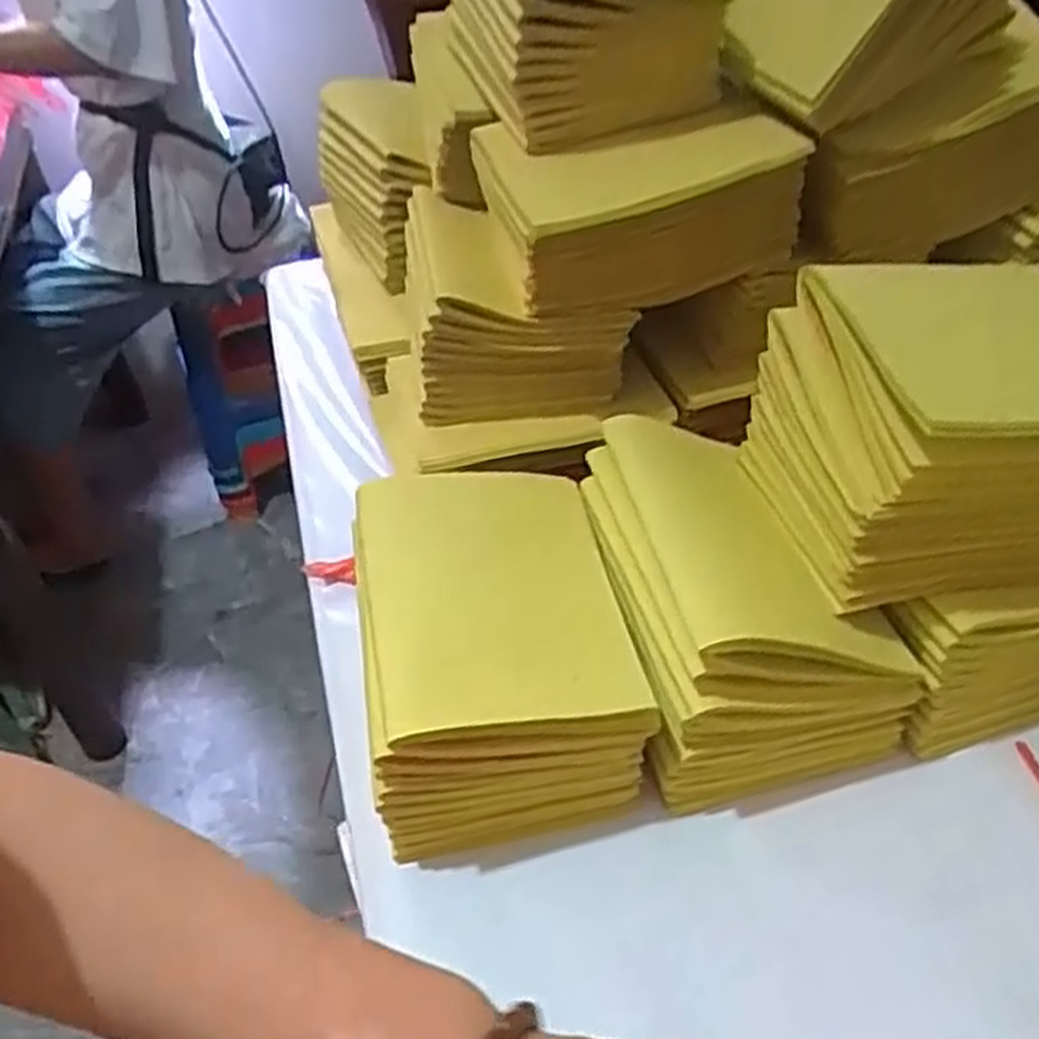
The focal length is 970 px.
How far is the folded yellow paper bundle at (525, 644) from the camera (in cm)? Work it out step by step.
Edges: (496, 472), (496, 845)
Real size ≈ 18.3 cm
Size in the image = 845 − 472 = 373 px
Distance from the camera = focal length × real size ÷ size in the image = 970 × 18.3 ÷ 373 = 47.6 cm
